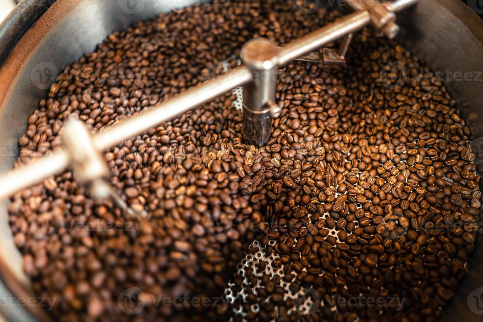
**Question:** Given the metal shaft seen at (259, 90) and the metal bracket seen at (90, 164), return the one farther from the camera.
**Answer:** The metal shaft.

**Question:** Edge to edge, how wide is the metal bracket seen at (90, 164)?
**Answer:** 0.024 metres.

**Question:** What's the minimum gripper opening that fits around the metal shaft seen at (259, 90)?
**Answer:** 0.029 metres.

